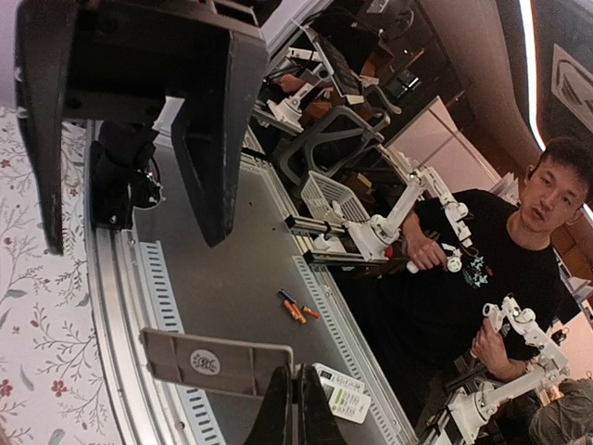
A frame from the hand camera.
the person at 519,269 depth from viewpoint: 727 millimeters
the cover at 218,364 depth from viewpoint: 101 millimeters
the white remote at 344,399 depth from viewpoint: 71 millimeters
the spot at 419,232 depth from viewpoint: 936 millimeters
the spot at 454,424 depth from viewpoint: 674 millimeters
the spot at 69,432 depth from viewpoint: 218 millimeters
